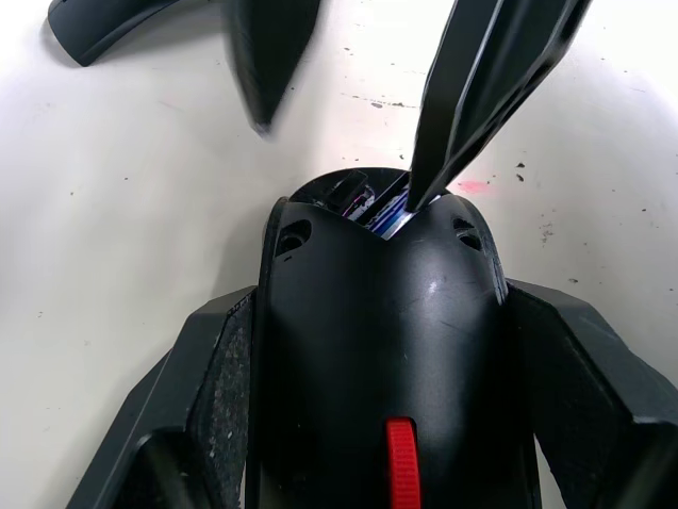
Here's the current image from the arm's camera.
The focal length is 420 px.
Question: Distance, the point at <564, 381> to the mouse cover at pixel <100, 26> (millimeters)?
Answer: I'd say 206 millimeters.

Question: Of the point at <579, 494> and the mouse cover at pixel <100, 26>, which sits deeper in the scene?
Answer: The mouse cover at pixel <100, 26>.

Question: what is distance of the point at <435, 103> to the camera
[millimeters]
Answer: Around 80 millimeters.

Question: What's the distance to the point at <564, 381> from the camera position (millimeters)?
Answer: Around 68 millimeters.

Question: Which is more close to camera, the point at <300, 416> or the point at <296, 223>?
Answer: The point at <300, 416> is in front.

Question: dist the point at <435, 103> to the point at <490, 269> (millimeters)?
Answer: Just about 39 millimeters.

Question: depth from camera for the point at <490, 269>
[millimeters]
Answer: The depth is 96 millimeters.

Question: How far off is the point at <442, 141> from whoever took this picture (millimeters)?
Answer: It's about 85 millimeters away.

